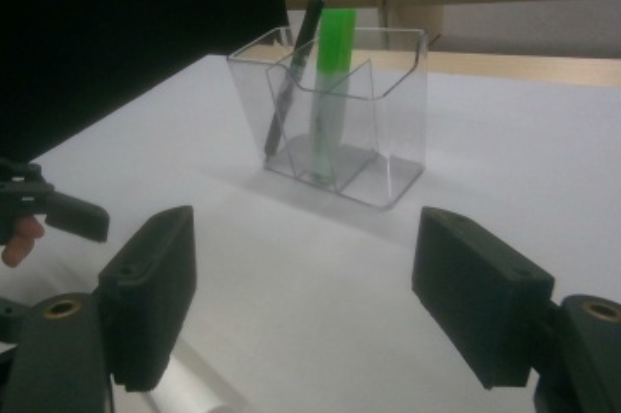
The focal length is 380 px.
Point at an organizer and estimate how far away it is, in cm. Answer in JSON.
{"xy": [358, 159], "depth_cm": 24.7}
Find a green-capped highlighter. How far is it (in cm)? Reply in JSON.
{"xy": [339, 19], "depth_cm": 24.8}
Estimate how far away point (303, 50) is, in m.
0.27
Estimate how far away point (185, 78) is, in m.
0.56
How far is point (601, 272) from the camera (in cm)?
19.4
